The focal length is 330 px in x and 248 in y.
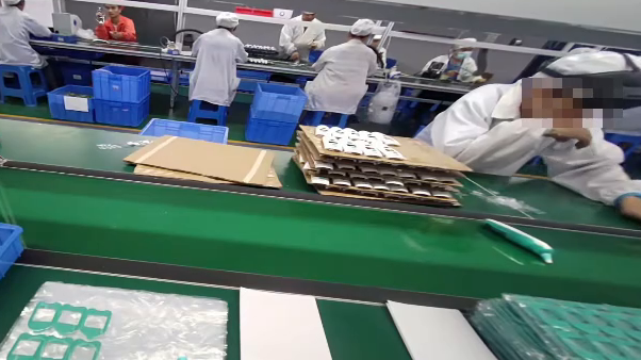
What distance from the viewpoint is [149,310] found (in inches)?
13.55

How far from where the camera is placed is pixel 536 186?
1.46 meters

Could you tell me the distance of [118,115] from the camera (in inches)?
104.92

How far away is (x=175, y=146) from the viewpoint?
87.9 cm

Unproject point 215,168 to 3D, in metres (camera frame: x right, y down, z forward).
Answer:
(-0.252, -0.042, 0.804)

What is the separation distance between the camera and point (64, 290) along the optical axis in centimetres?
31.6

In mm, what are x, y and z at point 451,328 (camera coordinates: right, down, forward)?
(176, 282, 539)

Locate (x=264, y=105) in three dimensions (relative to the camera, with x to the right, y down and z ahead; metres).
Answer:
(-0.466, -0.812, 2.860)

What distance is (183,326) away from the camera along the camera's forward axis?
0.34 m

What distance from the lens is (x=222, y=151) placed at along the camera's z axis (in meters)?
0.93

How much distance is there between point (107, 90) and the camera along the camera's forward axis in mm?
2542

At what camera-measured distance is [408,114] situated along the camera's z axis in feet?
17.61
